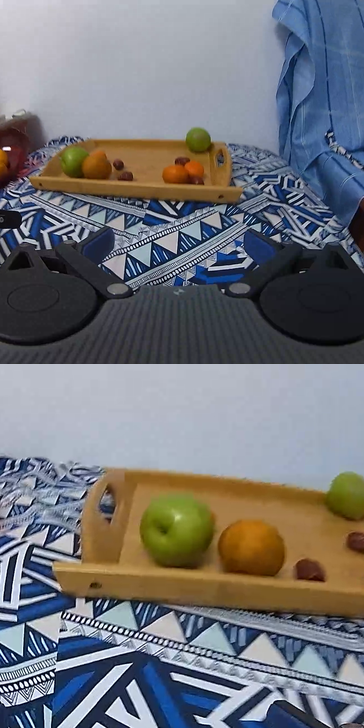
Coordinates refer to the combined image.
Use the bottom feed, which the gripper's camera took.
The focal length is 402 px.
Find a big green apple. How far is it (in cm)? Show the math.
Position in the image: (177, 529)
Edges: (139, 528), (214, 532)
Size in pixels = sqrt((214 - 139)**2 + (532 - 528)**2) = 75 px
Real size ~ 5.7 cm
Distance from the camera = focal length * real size / size in pixels = 402 * 5.7 / 75 = 30.6 cm
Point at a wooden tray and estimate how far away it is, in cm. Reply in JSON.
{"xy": [249, 600], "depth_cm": 28.2}
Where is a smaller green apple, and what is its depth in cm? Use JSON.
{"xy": [350, 494], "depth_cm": 42.2}
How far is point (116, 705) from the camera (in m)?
0.22
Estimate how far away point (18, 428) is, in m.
0.61
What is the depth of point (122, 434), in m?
0.61
